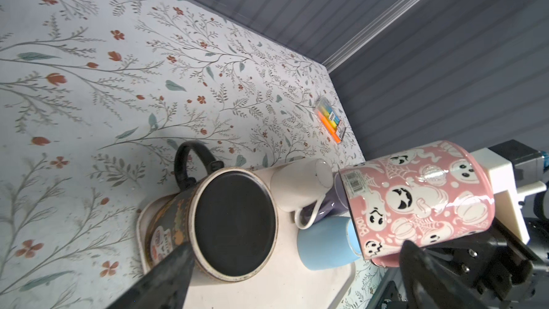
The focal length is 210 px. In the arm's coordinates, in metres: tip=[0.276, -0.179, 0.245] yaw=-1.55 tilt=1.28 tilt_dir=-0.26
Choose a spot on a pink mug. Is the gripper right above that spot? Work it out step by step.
Pink mug: at (420, 194)
Where the gripper would land: (146, 296)
Error right in the picture: about 0.120 m
Error up in the picture: about 0.055 m
Picture right, in the arm's axes = (cos(yaw), sin(yaw)) = (cos(-1.55), sin(-1.55)) = (0.021, -1.000)
Picture up, in the arm's axes = (-sin(yaw), cos(yaw)) = (1.000, 0.021)
Move = error right * picture right + error up * picture up = 0.120 * (0.021, -1.000) + 0.055 * (1.000, 0.021) = (0.058, -0.119) m
Goal = tip + move = (0.276, -0.179) + (0.058, -0.119) = (0.334, -0.298) m
Length of the move = sqrt(0.058^2 + (-0.119)^2) = 0.132 m
Lined up (within 0.02 m)? 0.132 >= 0.02, so no
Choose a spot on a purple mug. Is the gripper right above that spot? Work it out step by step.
Purple mug: at (334, 205)
Where the gripper would land: (146, 296)
Error right in the picture: about 0.250 m
Error up in the picture: about 0.139 m
Picture right, in the arm's axes = (cos(yaw), sin(yaw)) = (cos(-1.55), sin(-1.55)) = (0.021, -1.000)
Picture up, in the arm's axes = (-sin(yaw), cos(yaw)) = (1.000, 0.021)
Move = error right * picture right + error up * picture up = 0.250 * (0.021, -1.000) + 0.139 * (1.000, 0.021) = (0.144, -0.247) m
Goal = tip + move = (0.276, -0.179) + (0.144, -0.247) = (0.420, -0.426) m
Length of the move = sqrt(0.144^2 + (-0.247)^2) = 0.286 m
Lined up (within 0.02 m)? 0.286 >= 0.02, so no
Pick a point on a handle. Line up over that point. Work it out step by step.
Handle: at (179, 160)
Where the gripper would land: (146, 296)
Error right in the picture: about -0.024 m (as if seen from straight overhead; perspective puts the point's pixel right of the landing spot)
Error up in the picture: about 0.133 m
Picture right, in the arm's axes = (cos(yaw), sin(yaw)) = (cos(-1.55), sin(-1.55)) = (0.021, -1.000)
Picture up, in the arm's axes = (-sin(yaw), cos(yaw)) = (1.000, 0.021)
Move = error right * picture right + error up * picture up = -0.024 * (0.021, -1.000) + 0.133 * (1.000, 0.021) = (0.132, 0.027) m
Goal = tip + move = (0.276, -0.179) + (0.132, 0.027) = (0.408, -0.152) m
Length of the move = sqrt(0.132^2 + 0.027^2) = 0.135 m
Lined up to begin with (within 0.02 m)? 0.135 >= 0.02, so no
